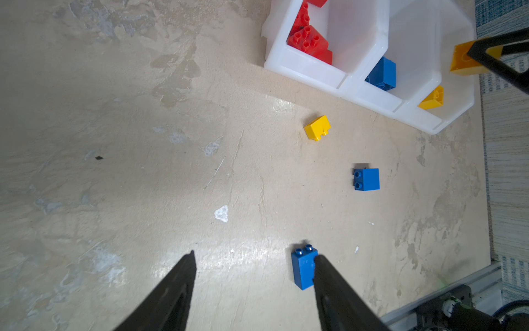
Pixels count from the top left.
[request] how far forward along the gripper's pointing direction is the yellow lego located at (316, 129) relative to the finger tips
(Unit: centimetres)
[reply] Approximately 18.0 cm
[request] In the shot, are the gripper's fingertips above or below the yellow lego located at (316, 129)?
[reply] Below
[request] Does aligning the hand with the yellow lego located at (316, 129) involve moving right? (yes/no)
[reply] Yes
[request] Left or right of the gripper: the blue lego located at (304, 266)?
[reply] Right
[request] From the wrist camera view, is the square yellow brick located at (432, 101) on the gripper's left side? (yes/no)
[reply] No
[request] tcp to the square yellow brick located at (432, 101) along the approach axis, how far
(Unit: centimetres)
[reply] Approximately 27.2 cm
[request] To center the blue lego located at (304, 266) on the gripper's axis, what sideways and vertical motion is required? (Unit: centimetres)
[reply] 6.4 cm right / 12.7 cm down
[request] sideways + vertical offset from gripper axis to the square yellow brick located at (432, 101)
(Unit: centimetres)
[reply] 32.2 cm right / 2.6 cm up
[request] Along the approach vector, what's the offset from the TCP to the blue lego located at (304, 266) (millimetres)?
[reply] Approximately 89 mm
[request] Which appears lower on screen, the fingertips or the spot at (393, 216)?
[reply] The fingertips
